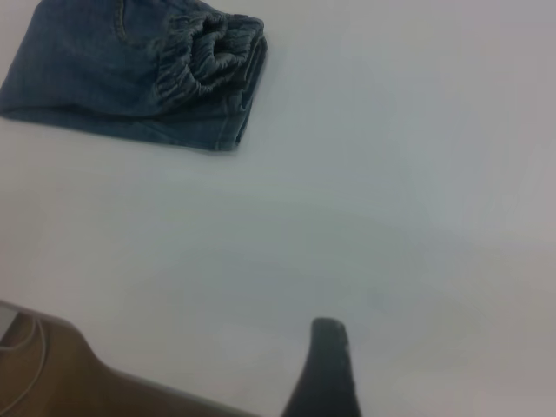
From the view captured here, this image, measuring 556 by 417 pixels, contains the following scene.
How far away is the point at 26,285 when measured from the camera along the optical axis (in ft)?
1.643

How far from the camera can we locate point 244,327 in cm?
47.5

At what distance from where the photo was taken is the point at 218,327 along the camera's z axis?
1.569ft

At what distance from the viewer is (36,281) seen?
50.2cm

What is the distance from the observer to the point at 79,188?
22.08 inches

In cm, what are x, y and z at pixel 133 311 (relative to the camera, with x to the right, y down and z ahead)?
(-12.7, 9.0, 48.2)

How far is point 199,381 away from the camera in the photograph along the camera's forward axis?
0.453 m

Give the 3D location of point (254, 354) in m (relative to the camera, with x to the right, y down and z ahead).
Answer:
(-0.016, 0.124, 0.464)

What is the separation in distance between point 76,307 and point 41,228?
0.104 metres

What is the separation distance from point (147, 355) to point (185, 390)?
45mm

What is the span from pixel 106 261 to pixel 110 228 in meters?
0.037

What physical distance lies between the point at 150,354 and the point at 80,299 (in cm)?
8.8

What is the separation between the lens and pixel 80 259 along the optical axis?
0.517 metres

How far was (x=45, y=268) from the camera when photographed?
20.03 inches

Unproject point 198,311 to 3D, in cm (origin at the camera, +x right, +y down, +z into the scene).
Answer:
(-6.8, 9.0, 48.5)

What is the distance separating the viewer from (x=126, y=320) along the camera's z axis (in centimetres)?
47.9
